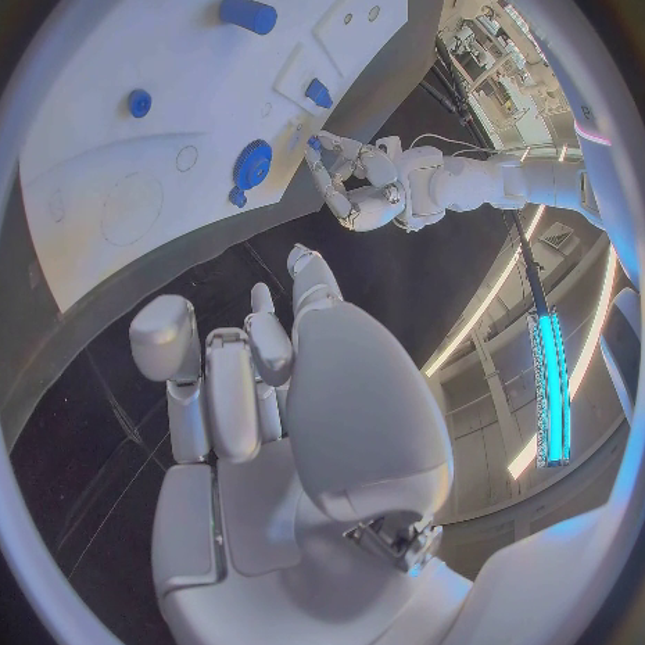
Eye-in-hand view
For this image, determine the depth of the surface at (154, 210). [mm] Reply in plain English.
Estimated at 126 mm.

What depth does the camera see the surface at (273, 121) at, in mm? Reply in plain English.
The surface at (273, 121) sits about 180 mm away.

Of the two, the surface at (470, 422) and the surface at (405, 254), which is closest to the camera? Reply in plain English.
Pretty sure it's the surface at (405, 254).

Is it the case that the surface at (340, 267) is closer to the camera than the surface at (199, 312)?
No

